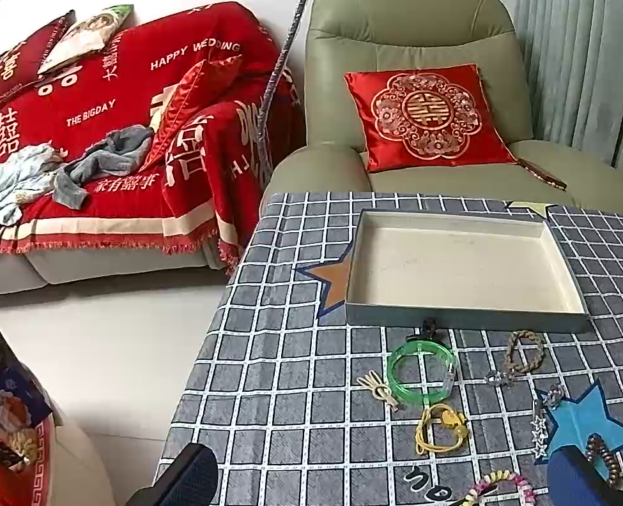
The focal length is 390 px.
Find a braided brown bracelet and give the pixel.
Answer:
(524, 349)

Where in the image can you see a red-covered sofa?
(89, 140)

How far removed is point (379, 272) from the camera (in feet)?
1.703

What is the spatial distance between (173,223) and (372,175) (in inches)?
22.44

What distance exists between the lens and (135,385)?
1.103m

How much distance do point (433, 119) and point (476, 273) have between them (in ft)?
2.240

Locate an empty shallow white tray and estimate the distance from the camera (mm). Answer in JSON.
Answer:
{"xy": [568, 287], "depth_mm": 437}

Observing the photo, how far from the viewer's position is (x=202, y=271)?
4.906 ft

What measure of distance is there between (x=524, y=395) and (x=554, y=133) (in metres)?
1.243

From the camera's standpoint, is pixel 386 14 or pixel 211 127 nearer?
pixel 211 127

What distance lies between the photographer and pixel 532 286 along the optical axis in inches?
18.36

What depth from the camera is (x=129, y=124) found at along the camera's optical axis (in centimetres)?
154.5

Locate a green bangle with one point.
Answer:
(422, 371)

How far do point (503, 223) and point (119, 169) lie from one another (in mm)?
1179

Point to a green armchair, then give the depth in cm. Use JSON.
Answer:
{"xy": [408, 57], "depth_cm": 118.3}

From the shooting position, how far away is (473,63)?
1.152m

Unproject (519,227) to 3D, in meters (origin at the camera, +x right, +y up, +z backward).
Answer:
(0.319, 0.051, -0.554)

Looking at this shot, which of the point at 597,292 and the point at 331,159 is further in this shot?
the point at 331,159

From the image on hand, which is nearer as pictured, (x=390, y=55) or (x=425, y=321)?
(x=425, y=321)

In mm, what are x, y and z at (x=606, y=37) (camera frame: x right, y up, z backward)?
(808, 717, -809)

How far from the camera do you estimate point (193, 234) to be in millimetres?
1110

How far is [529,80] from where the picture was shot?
4.351ft
